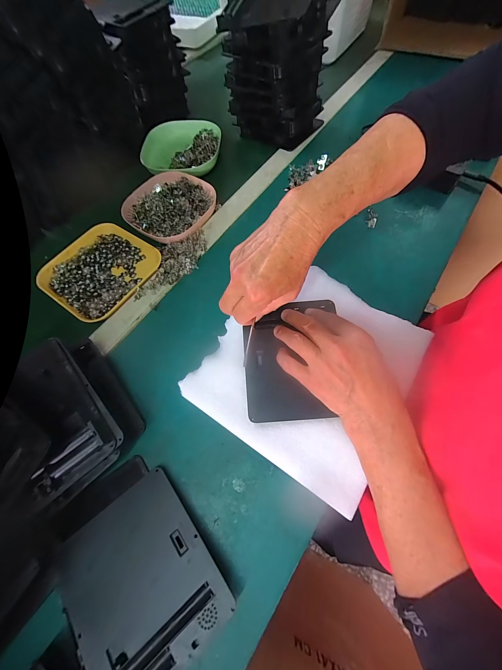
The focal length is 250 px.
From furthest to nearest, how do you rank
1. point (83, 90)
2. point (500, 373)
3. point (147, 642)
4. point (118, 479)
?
1. point (83, 90)
2. point (118, 479)
3. point (147, 642)
4. point (500, 373)

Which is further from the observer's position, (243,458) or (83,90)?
(83,90)

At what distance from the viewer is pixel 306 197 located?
22.6 cm

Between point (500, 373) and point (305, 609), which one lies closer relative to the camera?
point (500, 373)

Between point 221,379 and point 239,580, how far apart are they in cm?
18.0

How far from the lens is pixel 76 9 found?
1.112 feet

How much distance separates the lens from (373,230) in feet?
1.275

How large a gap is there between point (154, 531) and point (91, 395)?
0.140 meters

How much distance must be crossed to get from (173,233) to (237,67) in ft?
0.984

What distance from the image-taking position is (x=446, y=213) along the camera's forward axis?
396mm

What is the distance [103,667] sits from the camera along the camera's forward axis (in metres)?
0.193

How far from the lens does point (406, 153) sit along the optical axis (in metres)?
0.218

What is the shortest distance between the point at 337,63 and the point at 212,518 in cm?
96.4

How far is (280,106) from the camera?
42.2 centimetres

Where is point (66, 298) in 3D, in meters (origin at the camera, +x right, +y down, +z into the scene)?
(-0.262, -0.051, 0.361)

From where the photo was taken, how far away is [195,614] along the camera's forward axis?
0.670ft

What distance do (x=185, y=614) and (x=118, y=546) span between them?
0.080 meters

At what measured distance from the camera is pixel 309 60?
1.330 ft

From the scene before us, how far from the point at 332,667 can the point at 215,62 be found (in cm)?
117.8

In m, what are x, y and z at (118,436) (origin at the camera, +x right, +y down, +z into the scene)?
(-0.125, 0.096, 0.239)

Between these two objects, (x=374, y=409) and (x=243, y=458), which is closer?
(x=374, y=409)

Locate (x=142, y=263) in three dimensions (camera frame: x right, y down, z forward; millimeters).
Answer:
(-166, -109, 389)

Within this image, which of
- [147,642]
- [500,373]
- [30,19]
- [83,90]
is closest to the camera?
[500,373]
